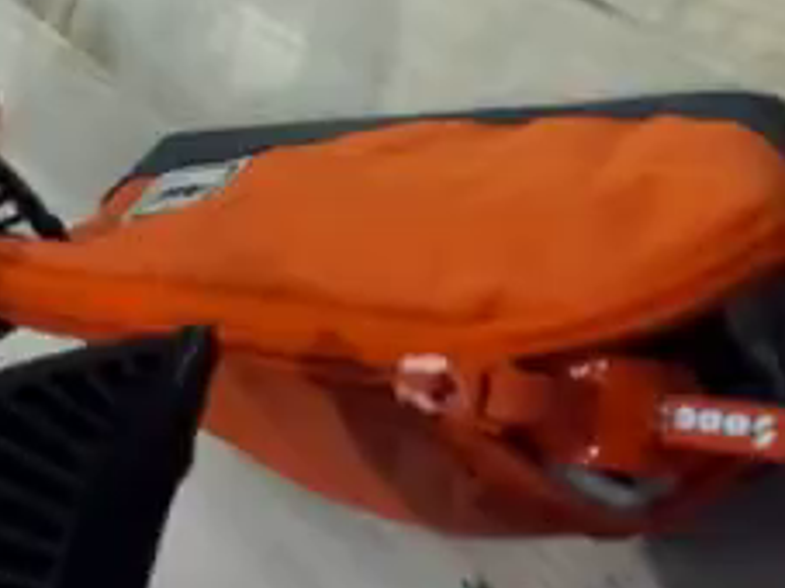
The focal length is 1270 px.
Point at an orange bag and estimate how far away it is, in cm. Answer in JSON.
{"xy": [440, 268], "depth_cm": 22.1}
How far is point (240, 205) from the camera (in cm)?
26.4
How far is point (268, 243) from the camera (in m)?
0.25
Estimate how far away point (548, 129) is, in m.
0.25
